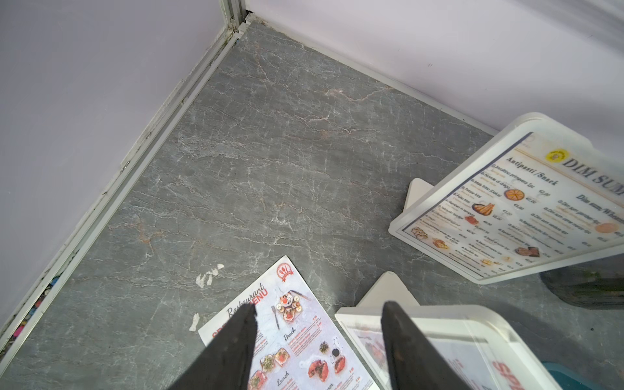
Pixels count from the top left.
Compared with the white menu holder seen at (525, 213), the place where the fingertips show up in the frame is lower.
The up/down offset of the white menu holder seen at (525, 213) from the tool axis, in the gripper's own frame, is 3.5 cm down.
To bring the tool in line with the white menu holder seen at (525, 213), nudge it right.
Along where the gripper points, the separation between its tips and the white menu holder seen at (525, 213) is 13.4 cm.
